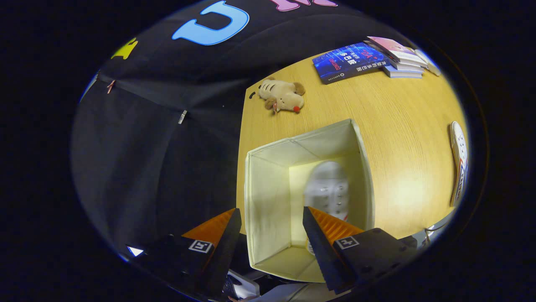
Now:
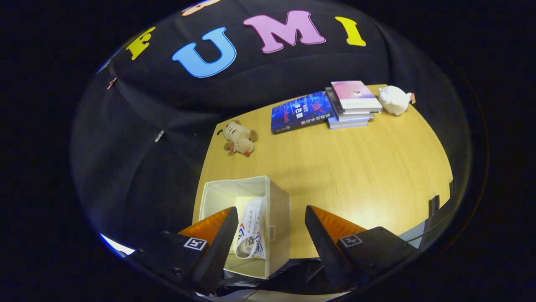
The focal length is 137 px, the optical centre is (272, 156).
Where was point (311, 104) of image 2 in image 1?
[359, 52]
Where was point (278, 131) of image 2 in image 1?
[330, 79]
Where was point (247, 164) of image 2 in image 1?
[300, 122]
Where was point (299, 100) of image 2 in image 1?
[342, 50]
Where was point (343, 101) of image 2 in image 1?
[393, 52]
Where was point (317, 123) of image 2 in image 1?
[374, 71]
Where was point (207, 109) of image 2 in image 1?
[231, 75]
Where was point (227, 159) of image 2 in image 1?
[269, 121]
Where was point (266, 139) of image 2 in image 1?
[316, 90]
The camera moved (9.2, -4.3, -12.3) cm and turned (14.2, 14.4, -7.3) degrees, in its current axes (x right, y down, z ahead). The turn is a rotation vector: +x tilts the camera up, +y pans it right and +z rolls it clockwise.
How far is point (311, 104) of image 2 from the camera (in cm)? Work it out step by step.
In image 1: (359, 52)
Lens distortion: too large to triangulate
Depth ≈ 52.7 cm
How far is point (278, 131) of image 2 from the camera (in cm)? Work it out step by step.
In image 1: (330, 79)
Lens distortion: too large to triangulate
Depth ≈ 56.7 cm
